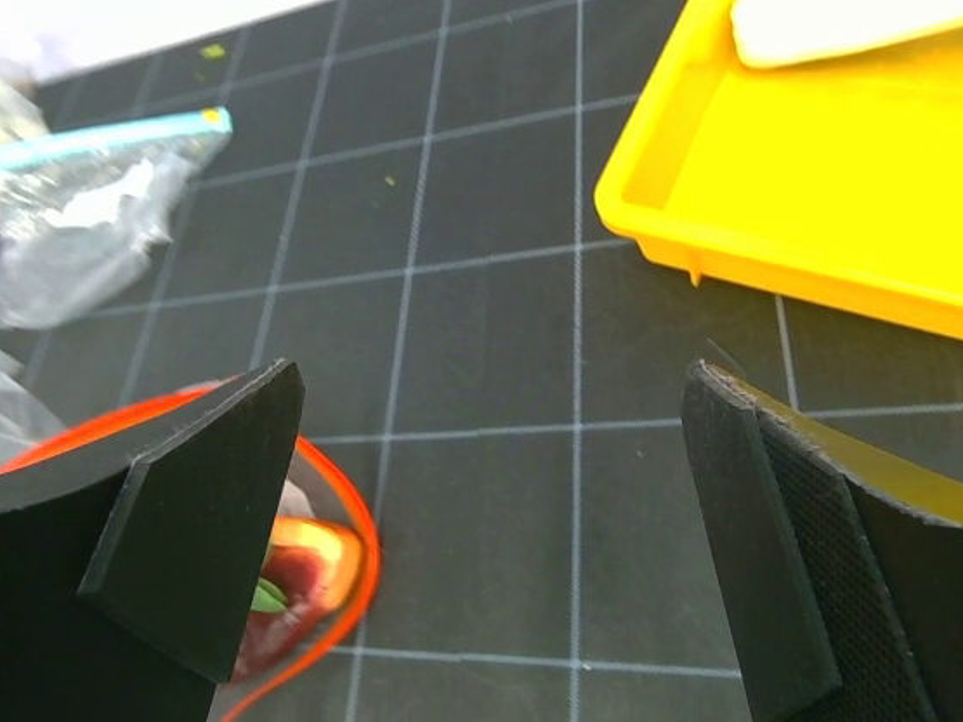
[INFO] the yellow bin at (875, 184) left/right of gripper: right
[INFO] end effector to the yellow bin at (875, 184) axial (centimetres): 19.0
